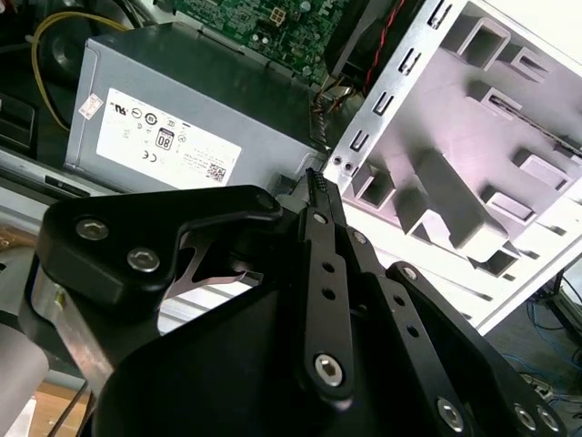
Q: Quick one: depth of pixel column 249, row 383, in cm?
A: I'd say 6.5 cm.
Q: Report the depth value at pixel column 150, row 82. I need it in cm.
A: Its depth is about 19.0 cm.
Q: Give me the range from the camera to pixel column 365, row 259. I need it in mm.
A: Maybe 116 mm.
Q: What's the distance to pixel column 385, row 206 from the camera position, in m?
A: Depth: 0.399 m.
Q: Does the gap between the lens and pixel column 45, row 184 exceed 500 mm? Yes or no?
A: No
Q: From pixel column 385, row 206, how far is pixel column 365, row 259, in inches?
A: approx 11.6 in
